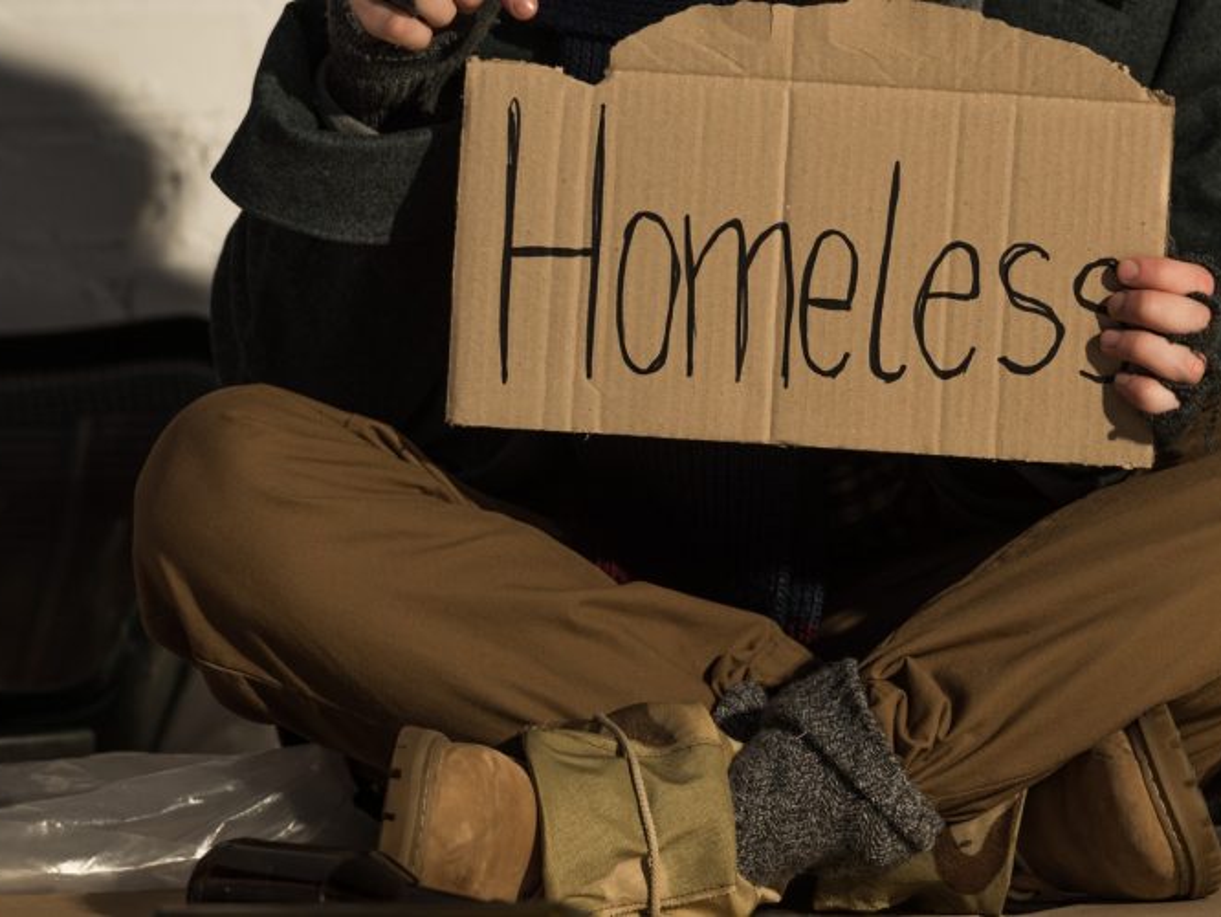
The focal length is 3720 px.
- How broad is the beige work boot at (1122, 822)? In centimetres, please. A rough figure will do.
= 11
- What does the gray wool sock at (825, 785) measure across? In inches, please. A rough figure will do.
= 4
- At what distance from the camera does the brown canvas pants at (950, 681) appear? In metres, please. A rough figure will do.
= 2.11
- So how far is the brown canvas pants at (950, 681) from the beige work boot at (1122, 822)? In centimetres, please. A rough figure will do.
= 13
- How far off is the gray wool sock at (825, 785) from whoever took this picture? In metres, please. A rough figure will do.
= 2.07
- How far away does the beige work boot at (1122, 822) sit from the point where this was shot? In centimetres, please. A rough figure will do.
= 212
